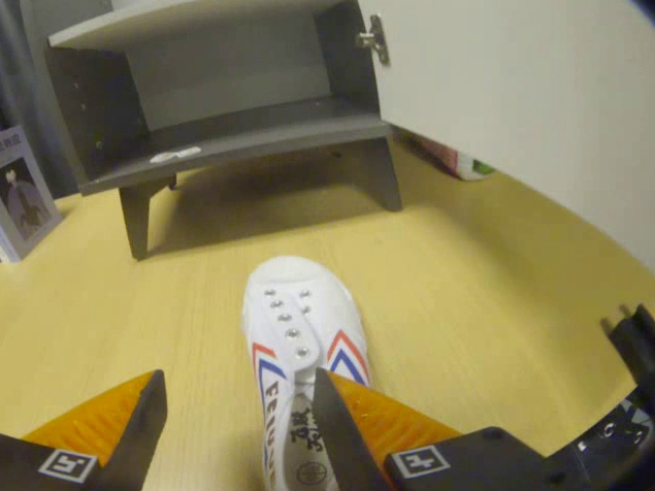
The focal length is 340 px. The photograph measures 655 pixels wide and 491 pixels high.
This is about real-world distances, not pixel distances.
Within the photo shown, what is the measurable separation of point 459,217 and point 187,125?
441 mm

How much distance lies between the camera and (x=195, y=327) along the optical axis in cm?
27.6

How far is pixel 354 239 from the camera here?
1.246 ft

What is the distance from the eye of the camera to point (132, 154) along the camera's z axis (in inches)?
14.58

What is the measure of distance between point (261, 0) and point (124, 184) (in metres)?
0.290

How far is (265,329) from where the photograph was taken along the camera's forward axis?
8.30 inches

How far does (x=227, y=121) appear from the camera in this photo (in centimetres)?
46.1

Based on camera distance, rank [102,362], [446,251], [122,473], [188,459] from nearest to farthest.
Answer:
[122,473], [188,459], [102,362], [446,251]

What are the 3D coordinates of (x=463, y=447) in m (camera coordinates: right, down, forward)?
(0.044, 0.064, 0.074)

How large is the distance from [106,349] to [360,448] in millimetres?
273

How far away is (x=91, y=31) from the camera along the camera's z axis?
20.8 cm

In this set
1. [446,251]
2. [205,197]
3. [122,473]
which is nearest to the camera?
[122,473]

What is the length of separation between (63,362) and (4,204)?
15.45 inches

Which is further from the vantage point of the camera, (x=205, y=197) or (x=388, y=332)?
(x=205, y=197)

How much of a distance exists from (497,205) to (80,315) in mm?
540

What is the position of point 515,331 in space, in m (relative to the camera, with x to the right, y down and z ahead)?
(0.166, 0.081, 0.249)

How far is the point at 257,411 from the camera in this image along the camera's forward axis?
0.206 metres

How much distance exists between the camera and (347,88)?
455mm

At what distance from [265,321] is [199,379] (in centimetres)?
8.2

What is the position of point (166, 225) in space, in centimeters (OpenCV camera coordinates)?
(-22.8, -3.4, 44.4)

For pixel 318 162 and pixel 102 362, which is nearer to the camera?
pixel 102 362

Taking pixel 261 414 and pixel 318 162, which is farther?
pixel 318 162

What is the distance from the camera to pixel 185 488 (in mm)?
147
